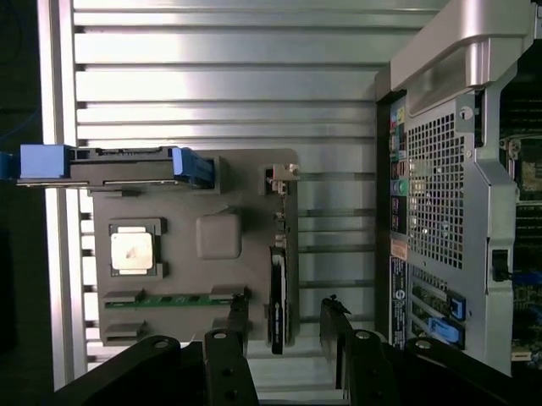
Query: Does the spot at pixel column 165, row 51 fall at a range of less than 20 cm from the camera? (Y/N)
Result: N
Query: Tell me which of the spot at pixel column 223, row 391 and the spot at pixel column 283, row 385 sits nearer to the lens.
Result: The spot at pixel column 223, row 391
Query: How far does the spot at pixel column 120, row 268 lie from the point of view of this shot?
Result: Roughly 34.3 cm
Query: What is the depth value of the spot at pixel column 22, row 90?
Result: Roughly 114.1 cm
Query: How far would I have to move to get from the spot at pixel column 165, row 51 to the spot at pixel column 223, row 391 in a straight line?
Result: Roughly 36.6 cm
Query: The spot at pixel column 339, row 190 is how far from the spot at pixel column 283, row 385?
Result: Roughly 22.9 cm
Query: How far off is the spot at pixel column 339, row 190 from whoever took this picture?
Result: Roughly 36.7 cm
